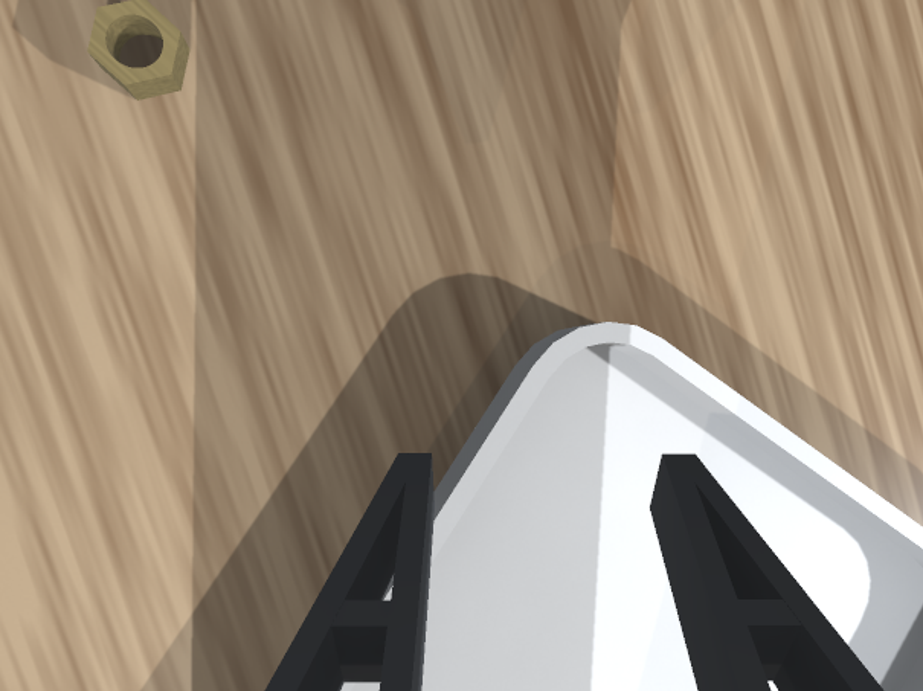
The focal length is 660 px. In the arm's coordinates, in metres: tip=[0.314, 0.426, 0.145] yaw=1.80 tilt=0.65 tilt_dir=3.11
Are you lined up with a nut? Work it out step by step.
Nut: pixel (133, 25)
Going straight down, the gripper lands at: (483, 443)
Error right in the image ≈ -0.073 m
Error up in the image ≈ 0.088 m
Image right, in the arm's axes = (cos(yaw), sin(yaw)) = (cos(1.80), sin(1.80)) = (-0.227, 0.974)
Image up, in the arm's axes = (-sin(yaw), cos(yaw)) = (-0.974, -0.227)
Move = error right * image right + error up * image up = -0.073 * (-0.227, 0.974) + 0.088 * (-0.974, -0.227) = (-0.069, -0.091) m
New position = tip + move = (0.314, 0.426) + (-0.069, -0.091) = (0.245, 0.335) m
Distance to move = sqrt((-0.069)^2 + (-0.091)^2) = 0.114 m
Lined up (within 0.02 m)? 0.114 >= 0.02, so no
